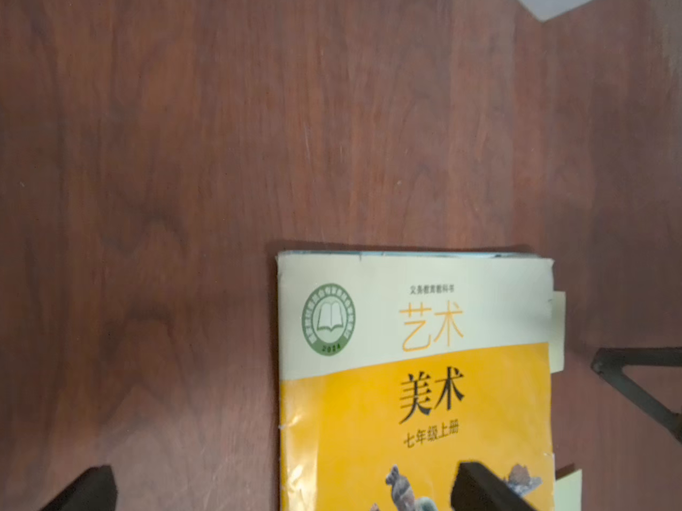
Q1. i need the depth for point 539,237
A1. 259 millimeters

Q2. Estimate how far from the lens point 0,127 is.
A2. 101 millimeters

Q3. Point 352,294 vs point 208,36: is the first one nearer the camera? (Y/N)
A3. N

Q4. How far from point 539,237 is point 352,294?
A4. 155 millimeters

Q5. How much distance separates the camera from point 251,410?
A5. 144 millimeters

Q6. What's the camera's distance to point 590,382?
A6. 292 millimeters

